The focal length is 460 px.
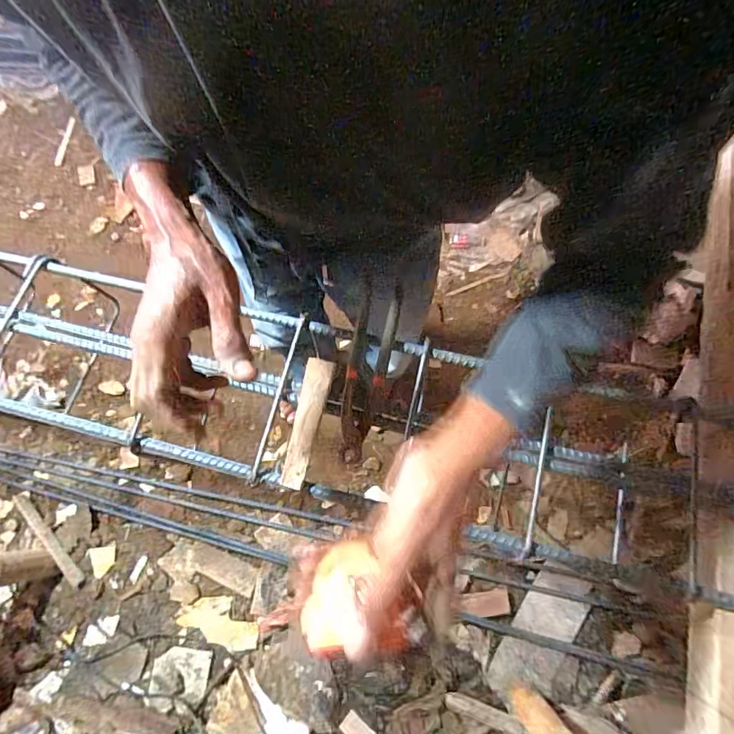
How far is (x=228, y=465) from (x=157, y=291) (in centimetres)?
24.2

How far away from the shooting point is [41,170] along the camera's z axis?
1.505 metres

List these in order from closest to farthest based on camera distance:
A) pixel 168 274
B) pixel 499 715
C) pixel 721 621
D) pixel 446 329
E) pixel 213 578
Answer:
pixel 168 274 < pixel 721 621 < pixel 499 715 < pixel 213 578 < pixel 446 329

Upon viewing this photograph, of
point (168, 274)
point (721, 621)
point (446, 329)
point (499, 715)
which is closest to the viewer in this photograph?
point (168, 274)

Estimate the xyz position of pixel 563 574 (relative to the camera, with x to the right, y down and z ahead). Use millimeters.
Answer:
(538, 570, 1258)

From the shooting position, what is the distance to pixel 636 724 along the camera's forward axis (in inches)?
42.75

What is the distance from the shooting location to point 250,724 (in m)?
1.070

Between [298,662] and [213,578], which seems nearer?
[298,662]

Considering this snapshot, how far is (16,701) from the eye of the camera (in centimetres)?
114.2

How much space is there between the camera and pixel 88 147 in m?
1.523

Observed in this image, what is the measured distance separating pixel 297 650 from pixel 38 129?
1791 mm

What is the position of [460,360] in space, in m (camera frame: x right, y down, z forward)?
(0.108, -0.008, 0.533)

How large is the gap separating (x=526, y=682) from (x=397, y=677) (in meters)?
0.369

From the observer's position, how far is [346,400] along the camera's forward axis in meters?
0.515

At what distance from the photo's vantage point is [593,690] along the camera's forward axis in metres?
1.150

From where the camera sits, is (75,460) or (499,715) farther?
(75,460)

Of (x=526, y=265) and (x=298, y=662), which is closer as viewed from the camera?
(x=298, y=662)

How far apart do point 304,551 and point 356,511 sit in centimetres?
17.0

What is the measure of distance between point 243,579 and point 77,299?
3.179 ft

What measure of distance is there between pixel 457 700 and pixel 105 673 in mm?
875

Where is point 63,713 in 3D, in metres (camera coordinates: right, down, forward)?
(-0.752, 0.859, 1.136)

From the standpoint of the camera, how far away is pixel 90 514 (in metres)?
1.260

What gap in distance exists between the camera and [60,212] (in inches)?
58.47
